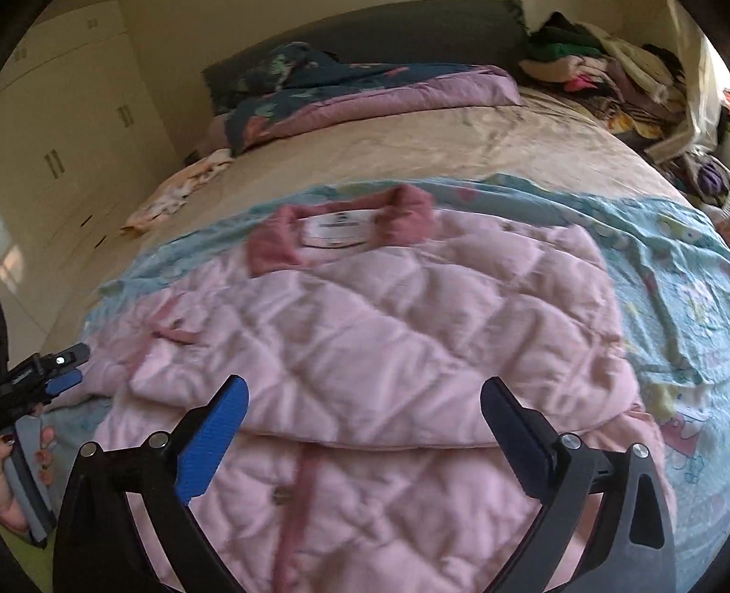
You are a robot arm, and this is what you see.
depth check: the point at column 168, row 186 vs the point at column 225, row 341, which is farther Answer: Looks like the point at column 168, row 186.
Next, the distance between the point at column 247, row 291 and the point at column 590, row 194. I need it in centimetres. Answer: It comes to 51.9 centimeters.
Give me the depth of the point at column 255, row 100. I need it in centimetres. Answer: 104.2 centimeters or so.
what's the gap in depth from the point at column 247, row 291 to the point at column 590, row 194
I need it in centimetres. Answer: By about 7.6 centimeters.
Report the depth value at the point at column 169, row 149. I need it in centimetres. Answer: The point at column 169, row 149 sits about 197.9 centimeters away.
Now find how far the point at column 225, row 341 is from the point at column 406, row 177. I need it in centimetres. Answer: Best guess: 41.1 centimeters.
